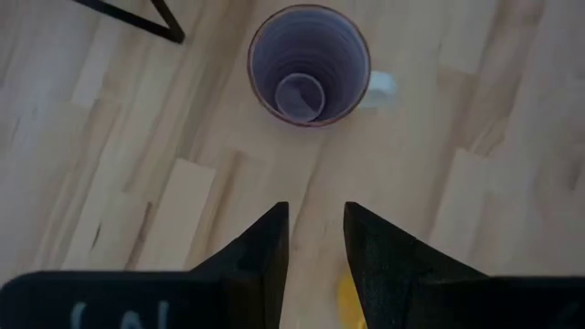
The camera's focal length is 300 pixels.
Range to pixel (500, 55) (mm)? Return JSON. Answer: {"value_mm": 319}
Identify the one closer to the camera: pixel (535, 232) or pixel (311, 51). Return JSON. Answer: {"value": "pixel (311, 51)"}
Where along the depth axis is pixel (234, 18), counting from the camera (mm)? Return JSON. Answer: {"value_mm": 304}
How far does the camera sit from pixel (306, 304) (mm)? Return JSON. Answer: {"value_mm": 301}
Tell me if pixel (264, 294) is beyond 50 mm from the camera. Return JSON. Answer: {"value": true}
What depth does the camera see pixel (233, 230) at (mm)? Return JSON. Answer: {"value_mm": 299}
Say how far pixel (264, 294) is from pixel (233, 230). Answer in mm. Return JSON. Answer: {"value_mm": 247}
